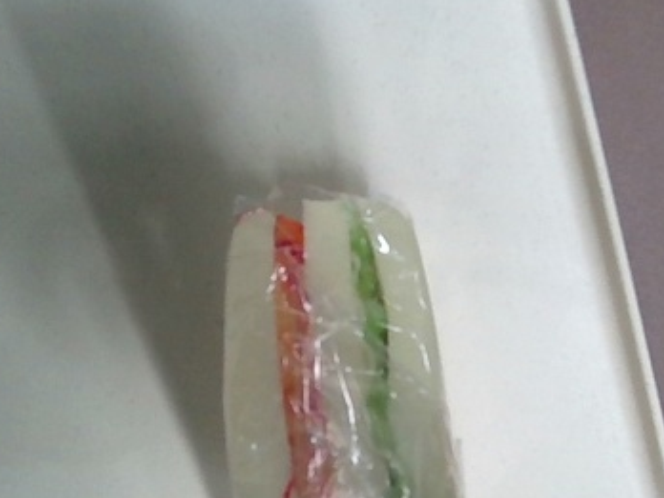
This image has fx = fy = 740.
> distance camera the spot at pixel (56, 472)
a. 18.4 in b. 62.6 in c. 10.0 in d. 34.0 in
c
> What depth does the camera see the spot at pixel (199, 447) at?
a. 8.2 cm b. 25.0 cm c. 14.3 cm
b
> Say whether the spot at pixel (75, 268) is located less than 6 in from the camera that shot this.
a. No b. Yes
a
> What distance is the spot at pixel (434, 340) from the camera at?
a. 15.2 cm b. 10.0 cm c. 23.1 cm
a
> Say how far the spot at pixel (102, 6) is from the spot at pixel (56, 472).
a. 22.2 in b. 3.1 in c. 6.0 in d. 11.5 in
c
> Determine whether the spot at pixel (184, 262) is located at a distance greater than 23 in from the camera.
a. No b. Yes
a
